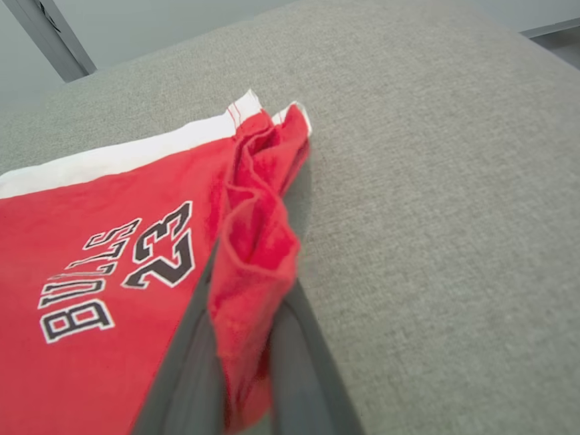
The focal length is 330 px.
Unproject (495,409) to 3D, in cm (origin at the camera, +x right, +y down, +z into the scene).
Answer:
(6.2, 5.8, 10.3)

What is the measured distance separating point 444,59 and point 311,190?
12.9 cm

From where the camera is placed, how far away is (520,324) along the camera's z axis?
117 millimetres

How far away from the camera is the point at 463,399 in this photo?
10.6 centimetres

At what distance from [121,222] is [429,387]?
0.136 meters

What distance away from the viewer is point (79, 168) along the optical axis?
0.551 feet

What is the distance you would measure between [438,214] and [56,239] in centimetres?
17.0

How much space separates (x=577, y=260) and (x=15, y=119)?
1.199 ft

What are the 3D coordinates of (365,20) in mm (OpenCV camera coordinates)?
(56, -149, 251)

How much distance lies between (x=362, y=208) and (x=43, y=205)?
0.514 feet

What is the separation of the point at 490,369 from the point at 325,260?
64 mm

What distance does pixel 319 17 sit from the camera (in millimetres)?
266

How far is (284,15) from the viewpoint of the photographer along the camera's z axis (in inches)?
11.03

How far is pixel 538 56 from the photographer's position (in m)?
0.205

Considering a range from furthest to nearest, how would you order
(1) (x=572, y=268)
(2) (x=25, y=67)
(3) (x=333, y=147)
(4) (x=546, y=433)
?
(2) (x=25, y=67) > (3) (x=333, y=147) > (1) (x=572, y=268) > (4) (x=546, y=433)

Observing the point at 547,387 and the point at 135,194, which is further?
the point at 135,194

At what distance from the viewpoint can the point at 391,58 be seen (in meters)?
0.215

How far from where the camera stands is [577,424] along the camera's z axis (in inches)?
3.88

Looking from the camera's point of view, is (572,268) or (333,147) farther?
(333,147)

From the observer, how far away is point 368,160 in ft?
0.544

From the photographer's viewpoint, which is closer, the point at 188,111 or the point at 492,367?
the point at 492,367

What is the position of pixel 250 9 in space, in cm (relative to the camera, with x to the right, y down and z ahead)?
(-6.6, -34.5, 53.1)

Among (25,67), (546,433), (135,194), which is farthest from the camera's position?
(25,67)
